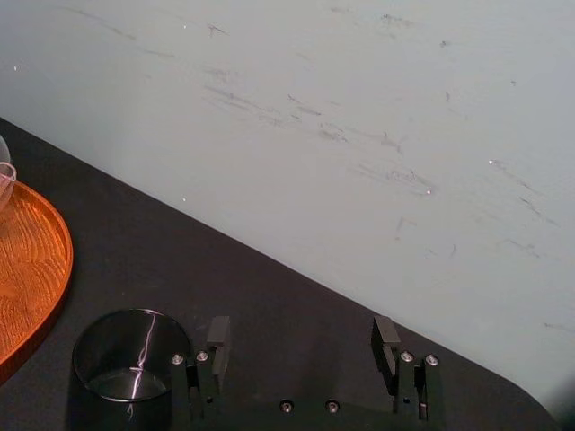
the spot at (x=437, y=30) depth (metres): 0.313
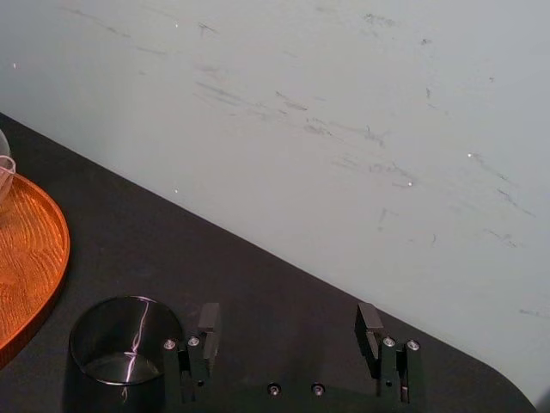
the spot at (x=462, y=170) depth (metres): 0.342
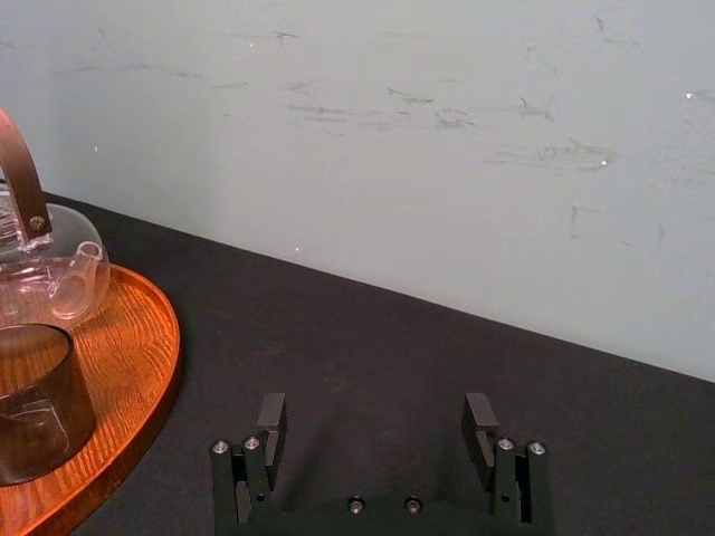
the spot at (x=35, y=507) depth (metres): 0.222
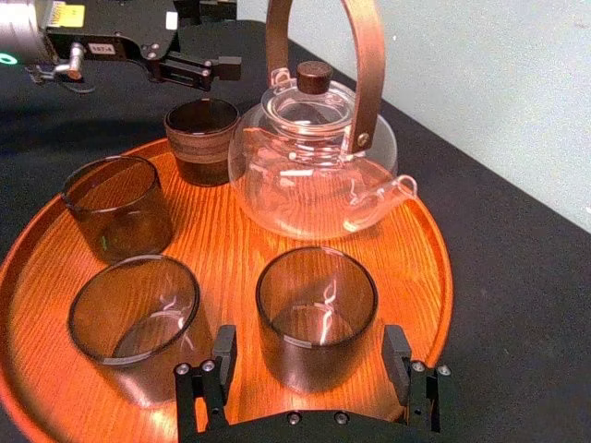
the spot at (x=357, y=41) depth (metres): 0.201
